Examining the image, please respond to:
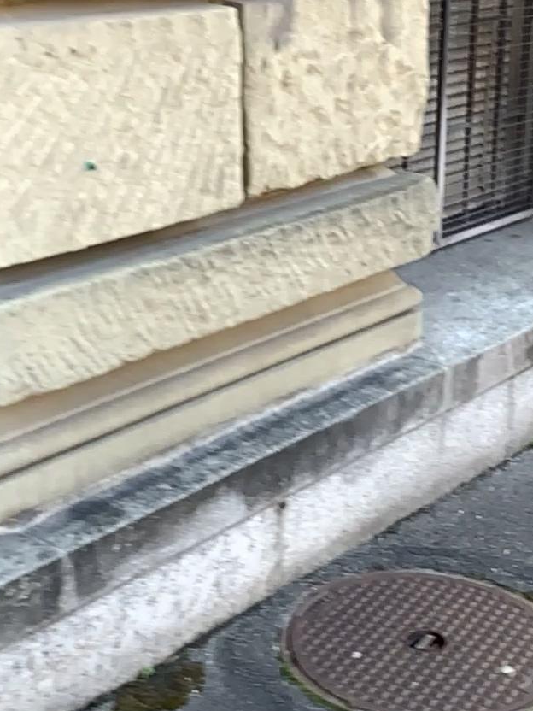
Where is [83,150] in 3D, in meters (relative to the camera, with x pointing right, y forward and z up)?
(-0.36, 2.70, 0.41)

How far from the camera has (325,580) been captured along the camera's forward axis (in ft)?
11.0

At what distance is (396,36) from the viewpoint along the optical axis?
3519mm

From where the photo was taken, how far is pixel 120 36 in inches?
106

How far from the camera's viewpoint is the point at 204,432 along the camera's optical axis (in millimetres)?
3189

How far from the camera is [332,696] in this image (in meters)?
2.84

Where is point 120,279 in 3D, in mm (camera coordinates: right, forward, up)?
(-302, 2841, 159)

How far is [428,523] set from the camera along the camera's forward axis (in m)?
3.67

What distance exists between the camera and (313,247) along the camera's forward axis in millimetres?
3326

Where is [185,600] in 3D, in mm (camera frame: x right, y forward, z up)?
(-180, 3086, -542)

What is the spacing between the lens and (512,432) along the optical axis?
4087 millimetres

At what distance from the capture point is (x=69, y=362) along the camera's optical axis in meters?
2.81
